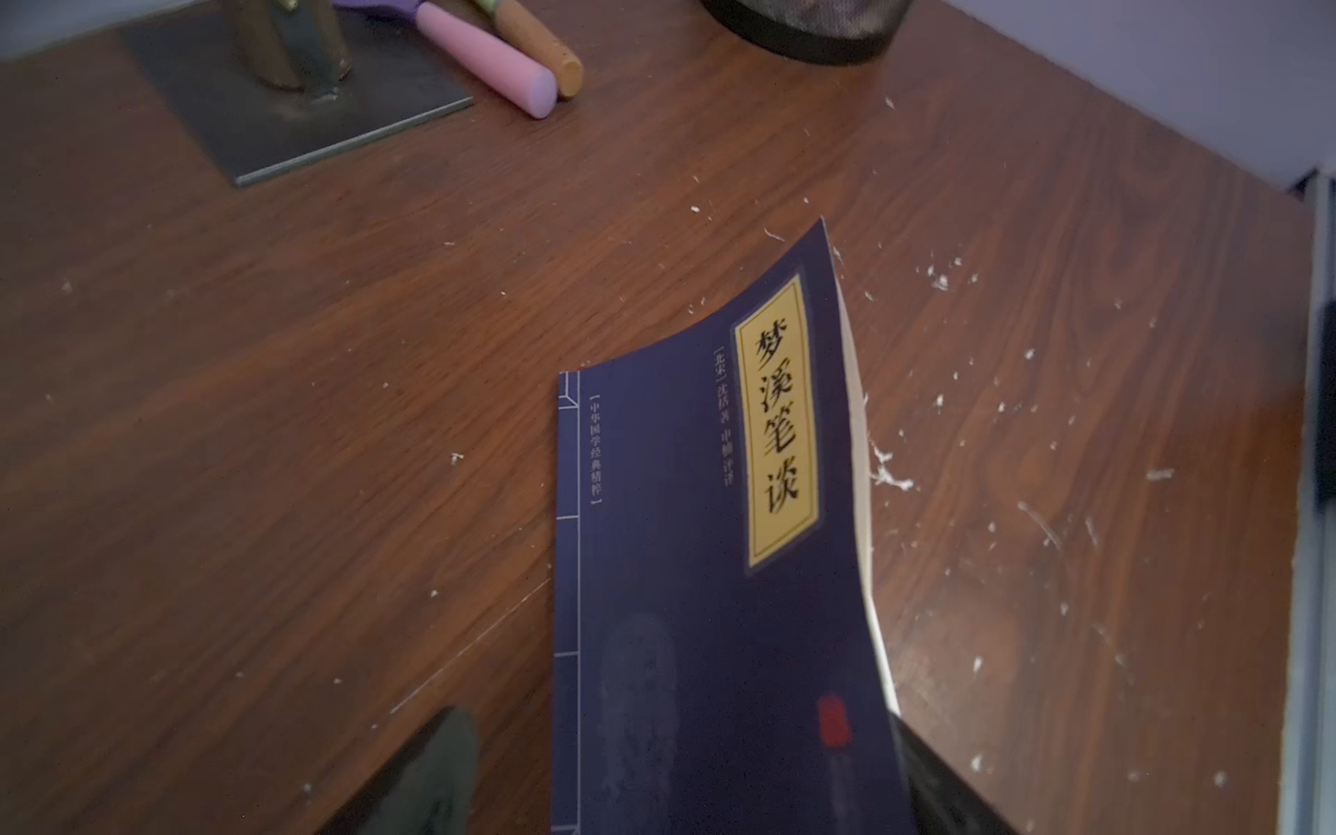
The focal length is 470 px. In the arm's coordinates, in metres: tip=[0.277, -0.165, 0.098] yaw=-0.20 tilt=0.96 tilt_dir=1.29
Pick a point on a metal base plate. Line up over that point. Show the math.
Metal base plate: pixel (261, 129)
Where the gripper would land: (641, 703)
Offset right in the picture ≈ -0.213 m
Offset up in the picture ≈ 0.261 m
Picture right, in the arm's axes = (cos(yaw), sin(yaw)) = (cos(-0.20), sin(-0.20)) = (0.980, -0.199)
Picture up, in the arm's axes = (-sin(yaw), cos(yaw)) = (0.199, 0.980)
Move = offset right * picture right + offset up * picture up = -0.213 * (0.980, -0.199) + 0.261 * (0.199, 0.980) = (-0.157, 0.298) m
New position = tip + move = (0.277, -0.165) + (-0.157, 0.298) = (0.120, 0.133) m
Length of the move = sqrt((-0.157)^2 + 0.298^2) = 0.337 m
Lined up before moving (within 0.02 m)? 0.337 >= 0.02, so no
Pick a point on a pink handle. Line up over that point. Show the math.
Pink handle: pixel (512, 74)
Where the gripper would land: (641, 703)
Offset right in the picture ≈ -0.087 m
Offset up in the picture ≈ 0.319 m
Picture right, in the arm's axes = (cos(yaw), sin(yaw)) = (cos(-0.20), sin(-0.20)) = (0.980, -0.199)
Picture up, in the arm's axes = (-sin(yaw), cos(yaw)) = (0.199, 0.980)
Move = offset right * picture right + offset up * picture up = -0.087 * (0.980, -0.199) + 0.319 * (0.199, 0.980) = (-0.022, 0.330) m
New position = tip + move = (0.277, -0.165) + (-0.022, 0.330) = (0.255, 0.165) m
Length of the move = sqrt((-0.022)^2 + 0.330^2) = 0.331 m
Lined up before moving (within 0.02 m)? 0.331 >= 0.02, so no
